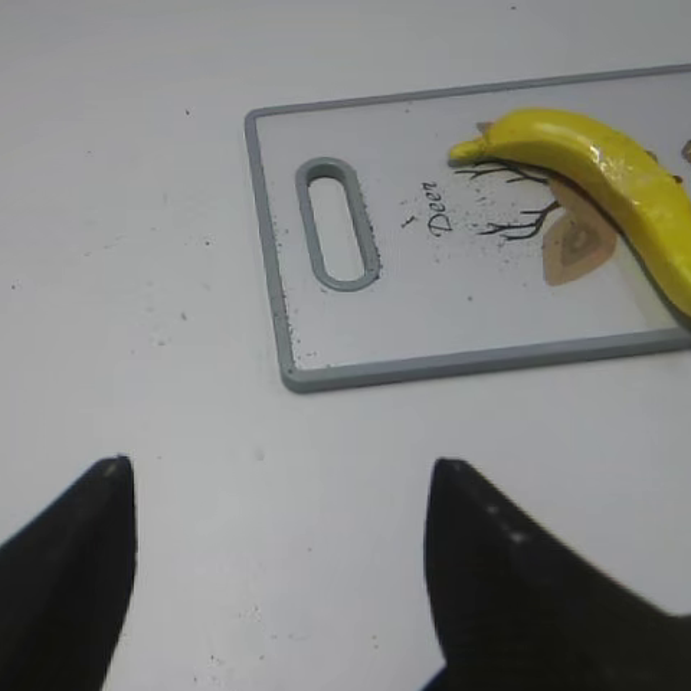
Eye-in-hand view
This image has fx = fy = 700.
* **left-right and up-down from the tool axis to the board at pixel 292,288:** 0.010 m to the right, 0.050 m down
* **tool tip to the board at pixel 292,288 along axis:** 0.287 m
